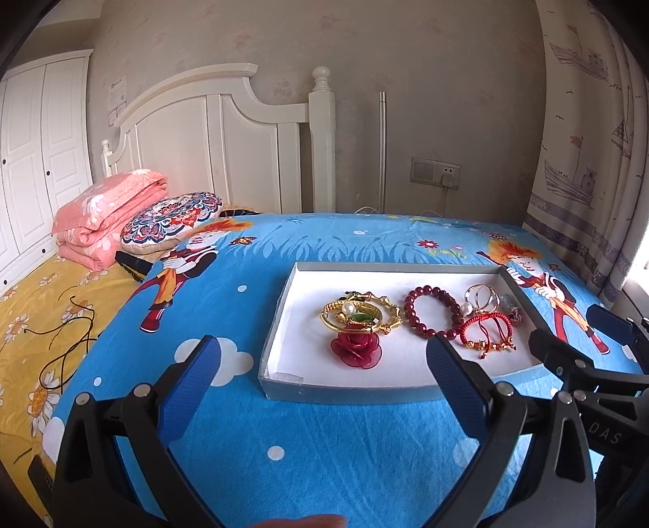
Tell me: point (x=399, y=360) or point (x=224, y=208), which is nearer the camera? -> point (x=399, y=360)
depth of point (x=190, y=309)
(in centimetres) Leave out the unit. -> 28.0
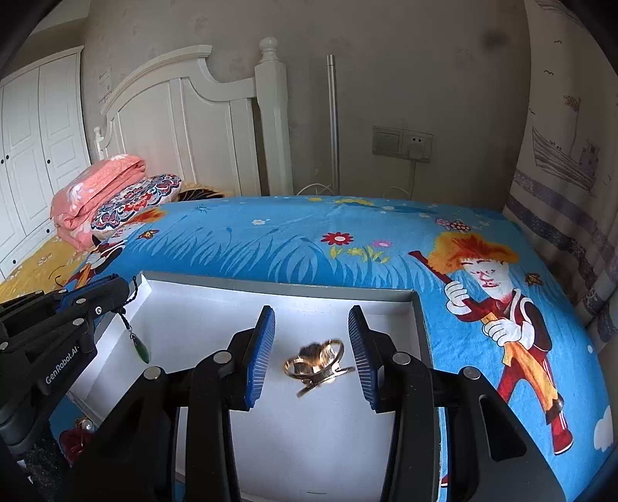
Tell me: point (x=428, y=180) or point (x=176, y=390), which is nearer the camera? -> point (x=176, y=390)
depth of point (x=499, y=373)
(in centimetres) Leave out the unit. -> 13.6
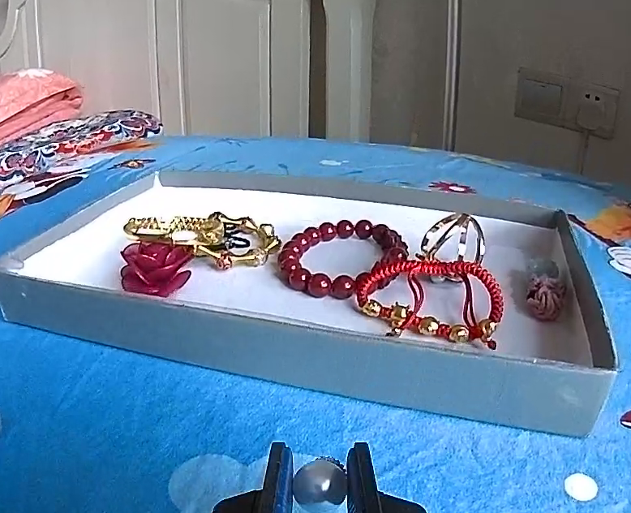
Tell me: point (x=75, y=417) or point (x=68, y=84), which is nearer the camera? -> point (x=75, y=417)
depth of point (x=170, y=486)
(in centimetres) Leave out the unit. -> 14.5
